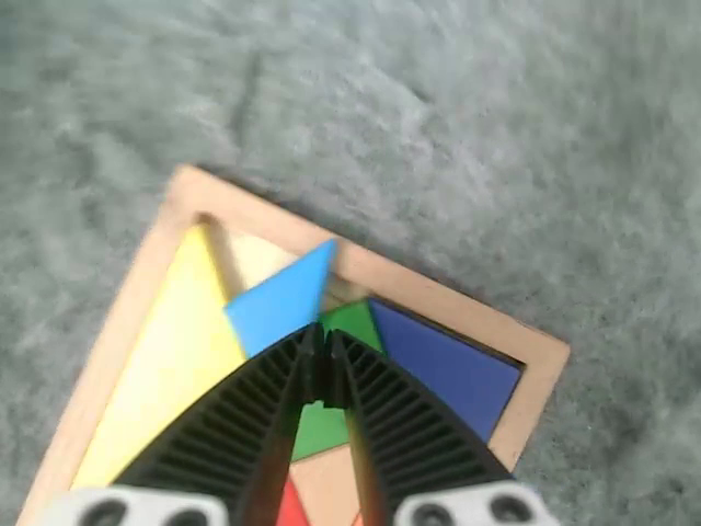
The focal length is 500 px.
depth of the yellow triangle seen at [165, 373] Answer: 14.3 centimeters.
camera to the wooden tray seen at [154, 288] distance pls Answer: 14.1 centimeters.
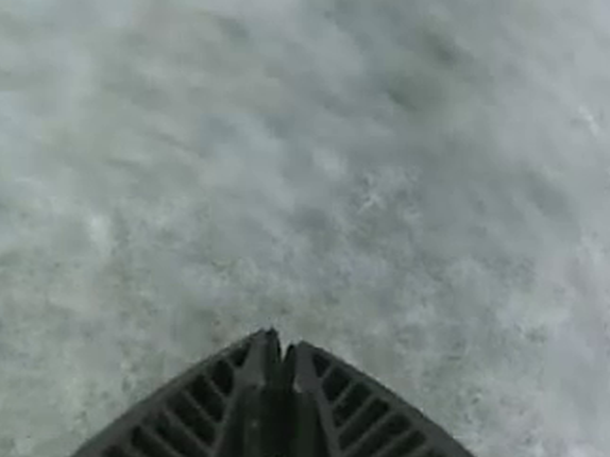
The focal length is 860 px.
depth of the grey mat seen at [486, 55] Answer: 16.4 centimeters.
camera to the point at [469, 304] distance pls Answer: 15.8 centimeters.
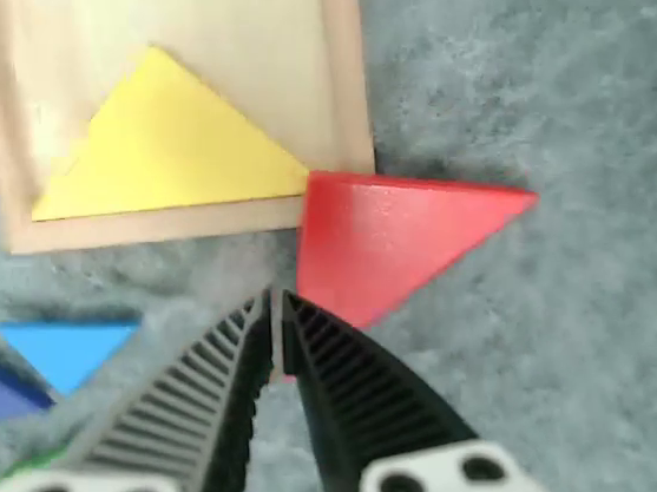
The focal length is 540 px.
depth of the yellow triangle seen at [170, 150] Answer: 15.5 centimeters.
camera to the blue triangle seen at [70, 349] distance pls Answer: 17.1 centimeters.
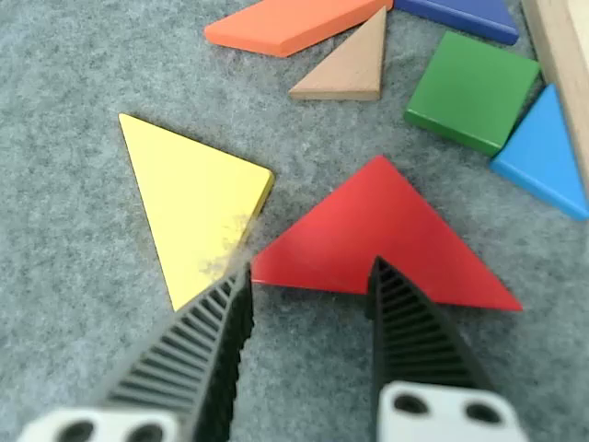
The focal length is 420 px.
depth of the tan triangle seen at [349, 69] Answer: 14.5 centimeters.
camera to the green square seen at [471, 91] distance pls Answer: 13.2 centimeters.
